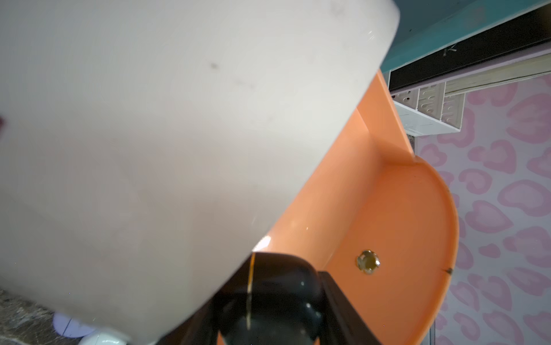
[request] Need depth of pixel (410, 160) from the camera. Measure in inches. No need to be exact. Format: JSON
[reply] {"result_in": 7}
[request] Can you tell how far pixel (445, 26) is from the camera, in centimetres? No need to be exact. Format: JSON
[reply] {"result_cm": 18}
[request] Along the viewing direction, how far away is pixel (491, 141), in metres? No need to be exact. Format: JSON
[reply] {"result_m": 0.45}
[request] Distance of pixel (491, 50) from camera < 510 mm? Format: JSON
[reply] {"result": true}
